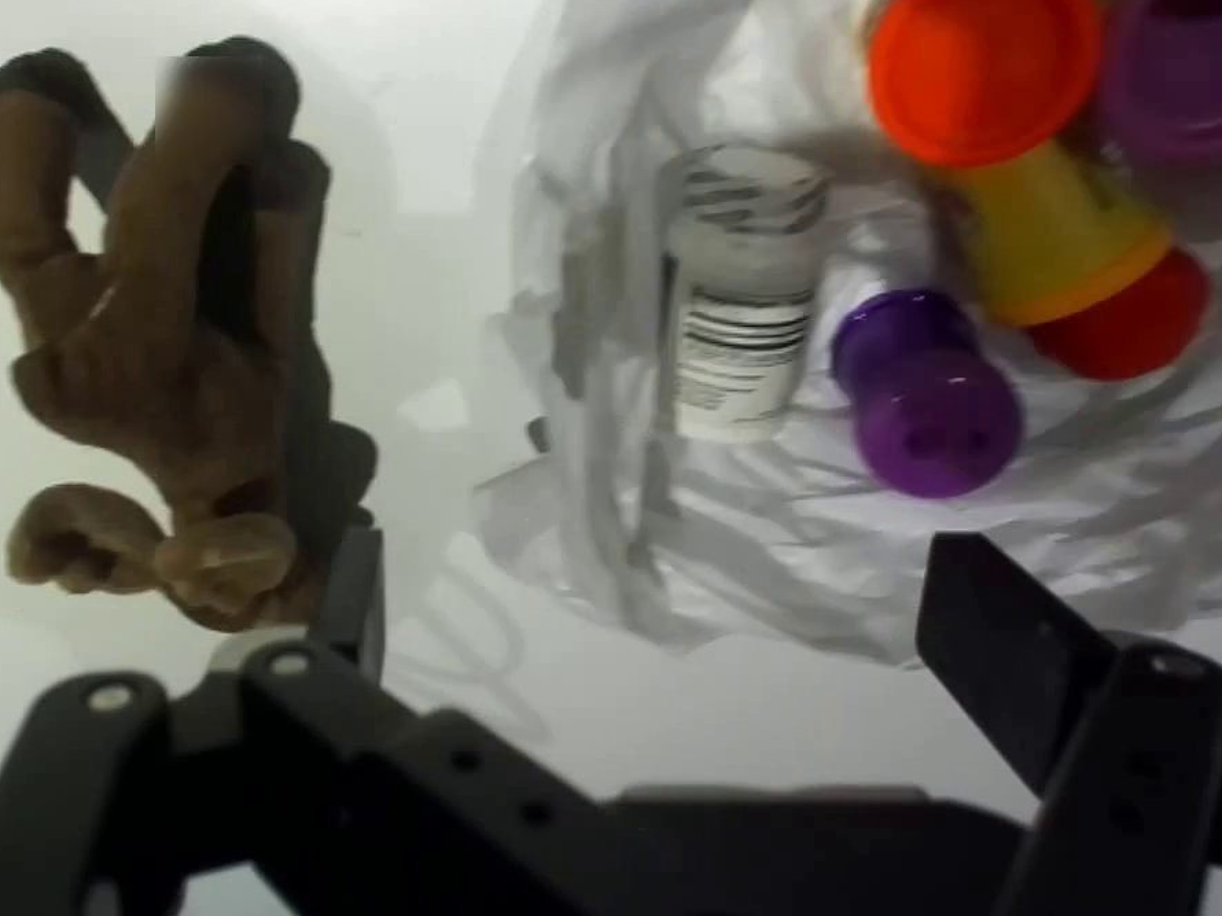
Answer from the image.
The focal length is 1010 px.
(1) Based on the image, is the labelled white bottle near [746, 247] less than 7 cm across? (Y/N)
Solution: Y
(2) If the robot picked up the labelled white bottle near [746, 247] and carried it over to the white plastic bag near [1160, 506], would it move up or down in the image?
Solution: down
(3) If the labelled white bottle near [746, 247] stays put, which way does the brown plush animal near [148, 371] go to reach it, right or left?
Solution: right
(4) Which way across the photo must the labelled white bottle near [746, 247] be dragged so that it reaches the white plastic bag near [1160, 506]? Answer right or left.
Solution: right
